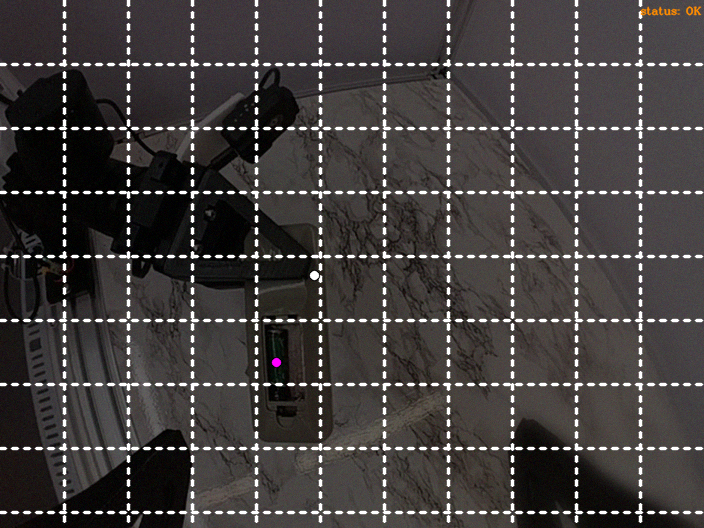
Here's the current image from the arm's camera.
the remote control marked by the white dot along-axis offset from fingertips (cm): 13.0
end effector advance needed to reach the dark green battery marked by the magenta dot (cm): 10.3
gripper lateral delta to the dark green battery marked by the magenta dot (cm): 4.1 left
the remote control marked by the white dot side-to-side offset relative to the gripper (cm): 1.9 left
